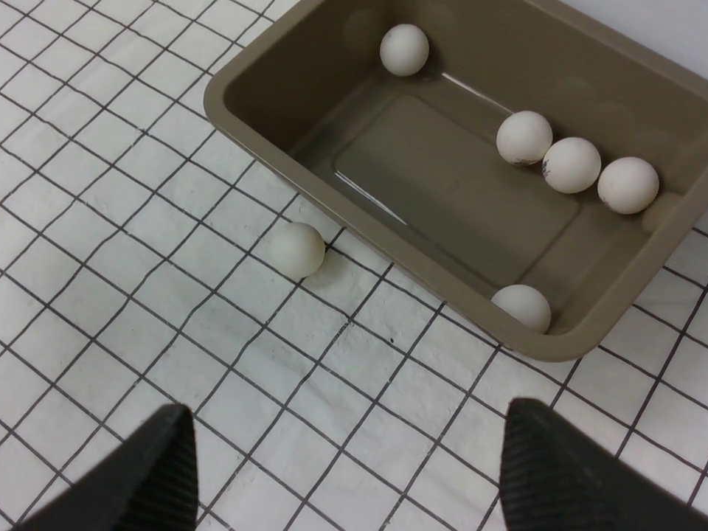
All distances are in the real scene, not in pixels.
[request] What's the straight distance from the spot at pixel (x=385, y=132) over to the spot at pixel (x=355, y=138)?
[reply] Somewhere around 2.5 centimetres.
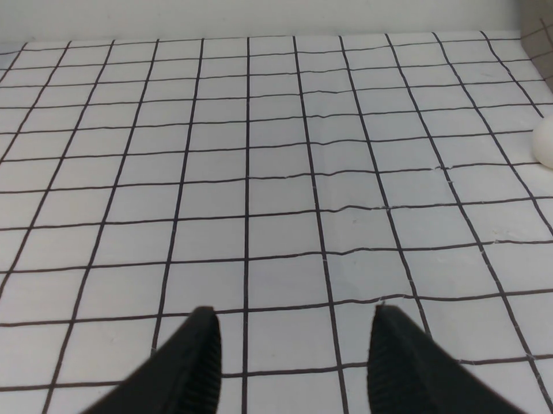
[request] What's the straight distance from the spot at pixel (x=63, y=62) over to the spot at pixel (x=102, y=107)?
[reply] Somewhere around 11.1 centimetres.
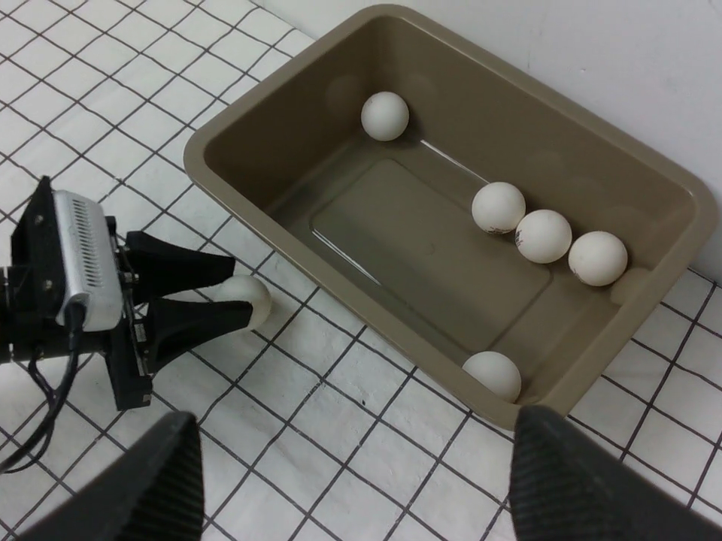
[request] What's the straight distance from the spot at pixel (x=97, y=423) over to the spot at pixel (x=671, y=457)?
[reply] Somewhere around 38.2 centimetres.
